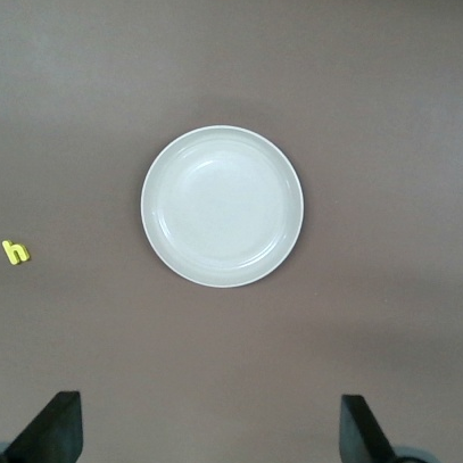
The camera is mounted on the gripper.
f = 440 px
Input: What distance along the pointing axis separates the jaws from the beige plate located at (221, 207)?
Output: 0.403 m.
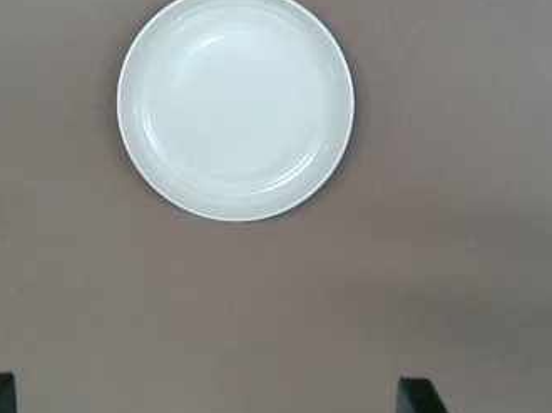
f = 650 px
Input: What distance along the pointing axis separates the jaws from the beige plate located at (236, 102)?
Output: 0.407 m.
